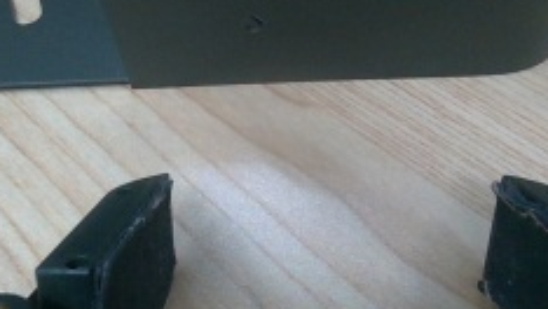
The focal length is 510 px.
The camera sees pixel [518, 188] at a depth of 8.3 centimetres.
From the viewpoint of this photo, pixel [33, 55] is 13.8 centimetres away.
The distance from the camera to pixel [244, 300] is 10.2 centimetres.
